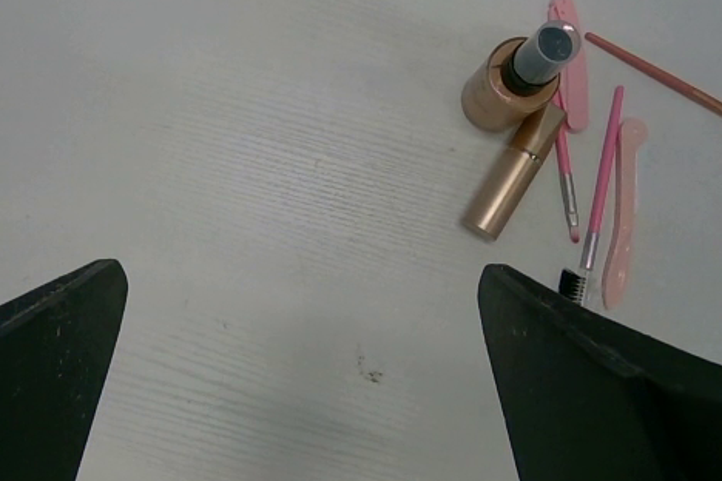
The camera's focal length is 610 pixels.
**If you convert top-origin pixel y to y-up coordinates using y' = height - y, which has the smaller y', the tan bottle located at [517, 80] or the rose-gold tube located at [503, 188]?
1. the rose-gold tube
2. the tan bottle**
1. the rose-gold tube

**Is a small rightward camera yaw a good way to centre the rose-gold tube?
1. yes
2. no**
1. yes

**Which way should the tan bottle located at [517, 80] slide to reach the nearer side edge of the photo, right or left?
1. left
2. right**
2. right

